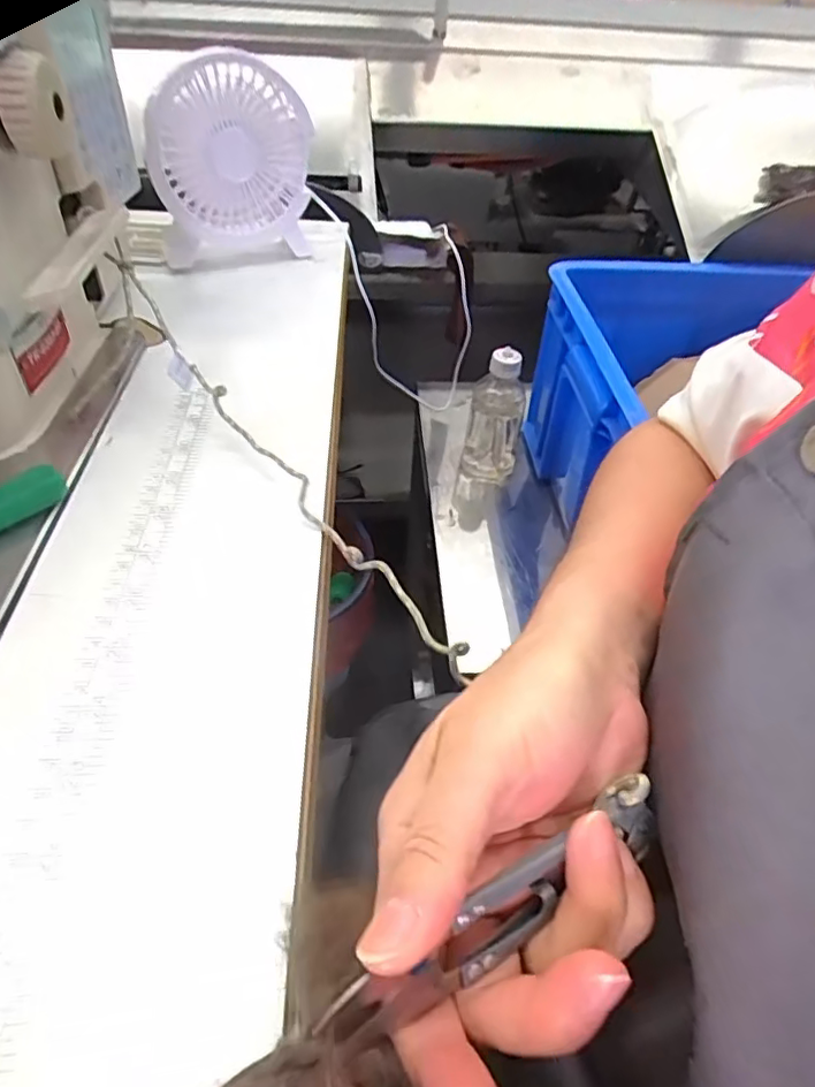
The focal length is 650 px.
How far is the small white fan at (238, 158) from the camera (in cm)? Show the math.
Edge pixels: (227, 48), (227, 254)
True size ≈ 14.9 cm
Size in pixels = 254 - 48 = 206 px
Distance from the camera = focal length × true size / size in pixels = 650 × 14.9 / 206 = 47.0 cm
